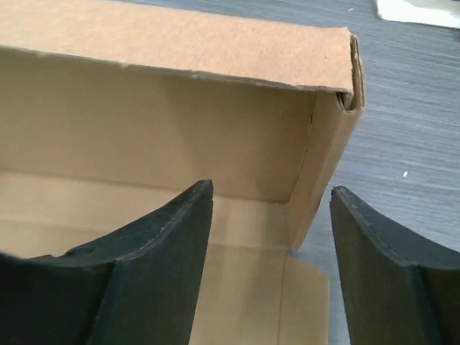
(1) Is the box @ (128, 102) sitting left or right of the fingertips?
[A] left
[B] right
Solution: [A] left
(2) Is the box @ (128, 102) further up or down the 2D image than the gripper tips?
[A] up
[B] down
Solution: [A] up
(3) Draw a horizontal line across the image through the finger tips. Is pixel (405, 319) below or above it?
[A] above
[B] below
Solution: [B] below
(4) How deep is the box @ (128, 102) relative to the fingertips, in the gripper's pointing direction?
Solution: 27 millimeters.
